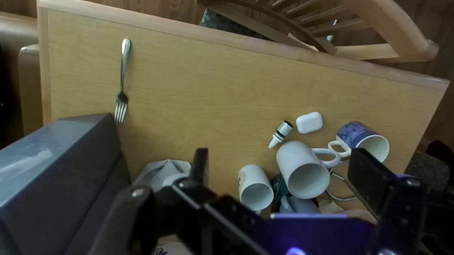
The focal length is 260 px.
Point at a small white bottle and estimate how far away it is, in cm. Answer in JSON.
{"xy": [283, 130], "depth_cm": 57.8}
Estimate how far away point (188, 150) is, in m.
0.612
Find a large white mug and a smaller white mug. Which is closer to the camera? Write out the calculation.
Large white mug: pixel (296, 160), depth ≈ 52.6 cm
Smaller white mug: pixel (252, 177), depth ≈ 59.0 cm
Depths: 52.6 < 59.0
Closer: large white mug
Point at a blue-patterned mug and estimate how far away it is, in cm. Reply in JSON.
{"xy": [354, 134], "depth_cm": 55.8}
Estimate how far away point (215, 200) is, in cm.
9.7
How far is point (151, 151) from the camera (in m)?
0.597
